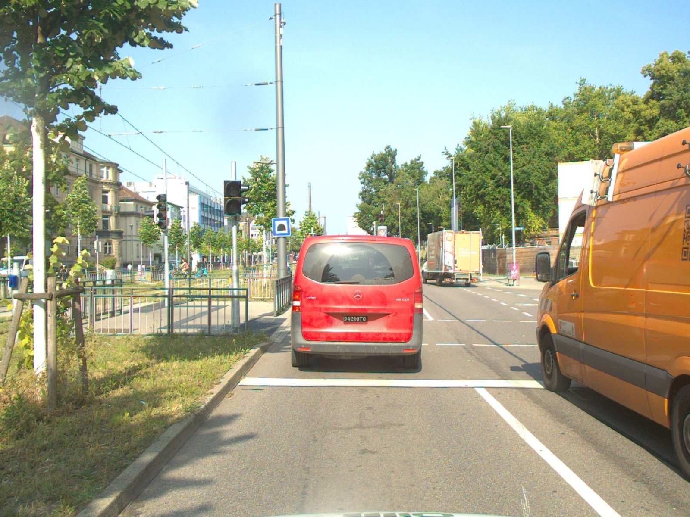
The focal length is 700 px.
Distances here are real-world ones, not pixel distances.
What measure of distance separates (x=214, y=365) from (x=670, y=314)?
6.03 metres

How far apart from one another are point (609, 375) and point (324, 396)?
10.3 ft

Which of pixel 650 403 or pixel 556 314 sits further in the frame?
pixel 556 314

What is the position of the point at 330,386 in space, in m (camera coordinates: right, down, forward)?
(-0.17, 1.50, 8.56)

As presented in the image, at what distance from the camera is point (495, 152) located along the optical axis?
239 ft

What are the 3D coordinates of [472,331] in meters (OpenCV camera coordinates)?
(2.80, 1.54, 15.22)

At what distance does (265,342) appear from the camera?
1253cm

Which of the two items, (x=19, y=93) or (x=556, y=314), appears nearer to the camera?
(x=19, y=93)

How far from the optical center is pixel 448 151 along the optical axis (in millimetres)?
75864

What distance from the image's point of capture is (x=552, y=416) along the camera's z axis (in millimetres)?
6949

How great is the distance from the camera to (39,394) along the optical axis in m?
6.59

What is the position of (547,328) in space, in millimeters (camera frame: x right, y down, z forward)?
(2527, 835, 8625)

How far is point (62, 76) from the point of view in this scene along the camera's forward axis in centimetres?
616

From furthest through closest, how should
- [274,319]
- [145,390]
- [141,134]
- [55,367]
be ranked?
[141,134]
[274,319]
[145,390]
[55,367]

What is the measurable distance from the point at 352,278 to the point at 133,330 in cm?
773

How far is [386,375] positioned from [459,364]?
1.51 m

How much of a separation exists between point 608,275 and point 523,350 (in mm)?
5652

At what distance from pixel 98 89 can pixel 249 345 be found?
592cm

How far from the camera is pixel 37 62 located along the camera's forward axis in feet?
20.2

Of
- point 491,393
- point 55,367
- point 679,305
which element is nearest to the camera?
point 679,305

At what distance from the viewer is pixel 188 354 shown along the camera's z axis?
10515 millimetres

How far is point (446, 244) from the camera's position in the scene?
126ft

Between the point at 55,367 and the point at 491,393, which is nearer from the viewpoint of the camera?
the point at 55,367
